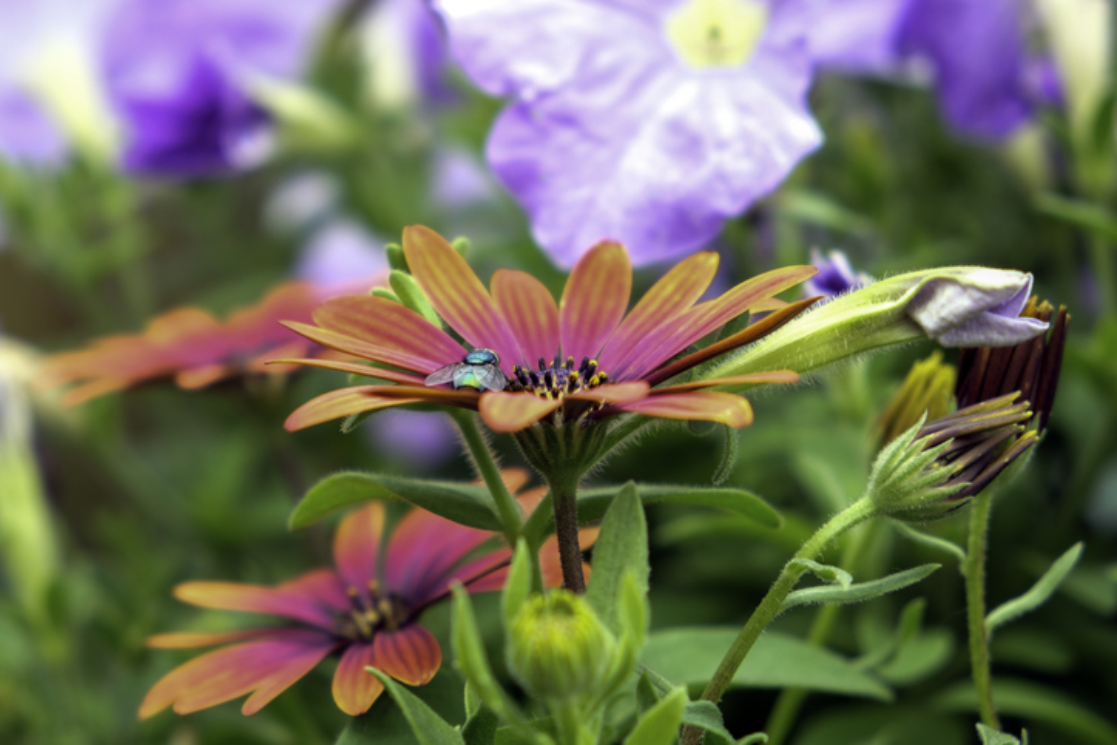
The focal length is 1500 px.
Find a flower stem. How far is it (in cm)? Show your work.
Pixel: (978, 605)
Opposite edges: (975, 497), (988, 725)
Span in pixels = sqrt((988 - 975)^2 + (725 - 497)^2) = 228 px
Real span ≈ 2.6 cm
Depth = focal length * real span / span in pixels = 1500 * 2.6 / 228 = 17.1 cm
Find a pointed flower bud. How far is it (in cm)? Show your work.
Pixel: (898, 320)
Opposite edges: (704, 375), (1028, 292)
Span in pixels = sqrt((1028 - 704)^2 + (375 - 292)^2) = 334 px
Real span ≈ 3.5 cm
Depth = focal length * real span / span in pixels = 1500 * 3.5 / 334 = 15.7 cm
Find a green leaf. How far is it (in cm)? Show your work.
Pixel: (653, 497)
Opposite edges: (533, 512), (767, 503)
Span in pixels = sqrt((767 - 533)^2 + (512 - 503)^2) = 234 px
Real span ≈ 2.5 cm
Depth = focal length * real span / span in pixels = 1500 * 2.5 / 234 = 16.0 cm
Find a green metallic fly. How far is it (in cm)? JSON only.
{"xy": [472, 372], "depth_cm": 15.1}
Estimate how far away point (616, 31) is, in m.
0.225
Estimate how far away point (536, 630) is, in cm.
13.5
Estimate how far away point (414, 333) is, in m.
0.157
